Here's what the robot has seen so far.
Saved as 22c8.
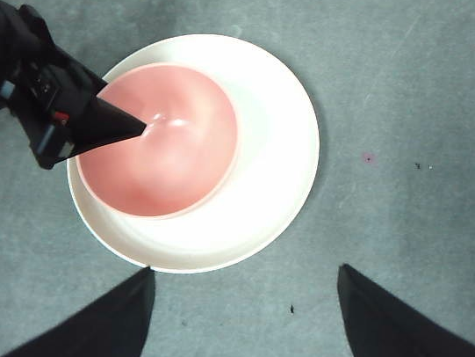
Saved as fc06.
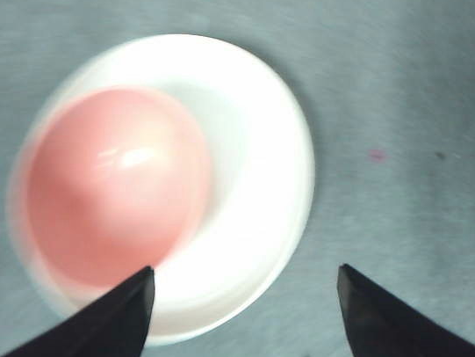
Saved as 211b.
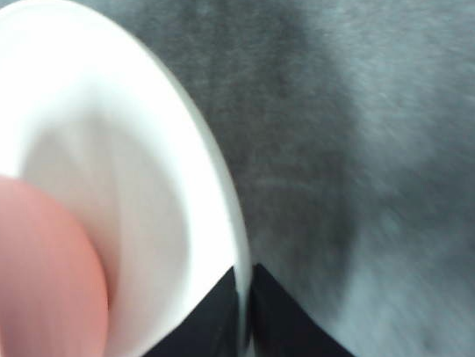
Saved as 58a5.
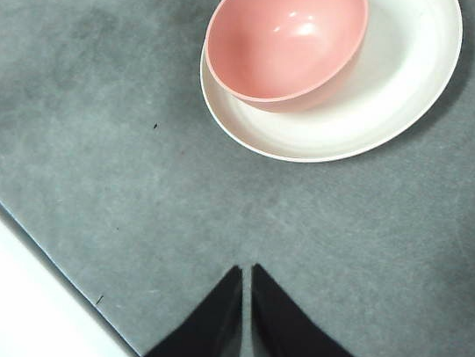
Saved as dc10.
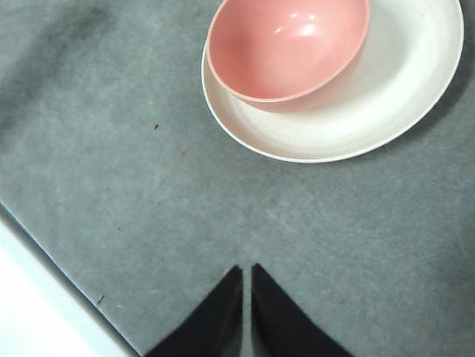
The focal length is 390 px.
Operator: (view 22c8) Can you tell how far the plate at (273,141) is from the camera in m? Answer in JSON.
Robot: {"result_m": 0.328}
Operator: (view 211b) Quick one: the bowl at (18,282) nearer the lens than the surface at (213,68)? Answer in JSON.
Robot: {"result": true}
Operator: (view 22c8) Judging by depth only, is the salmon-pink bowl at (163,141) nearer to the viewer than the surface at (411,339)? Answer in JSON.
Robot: {"result": false}
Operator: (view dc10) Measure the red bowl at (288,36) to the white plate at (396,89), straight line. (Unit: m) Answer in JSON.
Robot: {"result_m": 0.101}
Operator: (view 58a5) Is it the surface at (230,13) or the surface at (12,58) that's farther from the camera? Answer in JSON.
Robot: {"result": "surface at (12,58)"}
